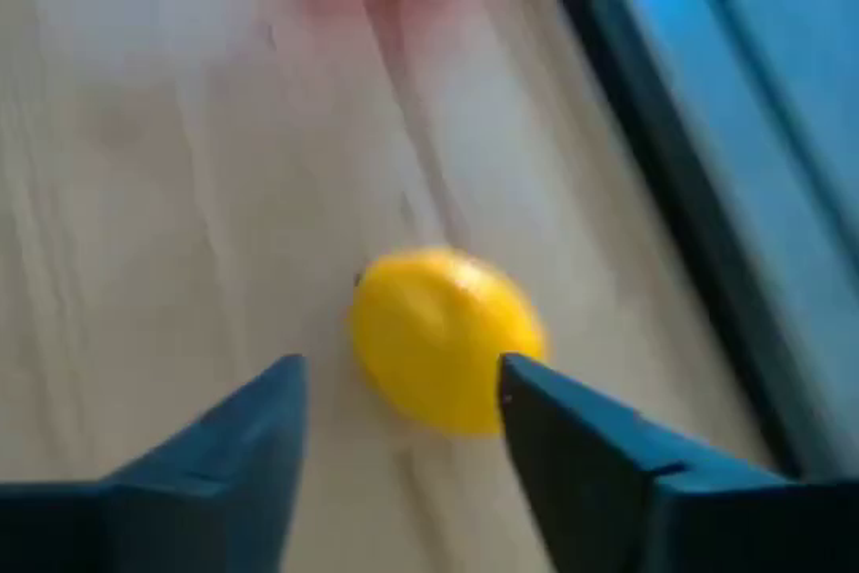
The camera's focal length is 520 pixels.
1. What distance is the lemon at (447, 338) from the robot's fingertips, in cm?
4.7 centimetres
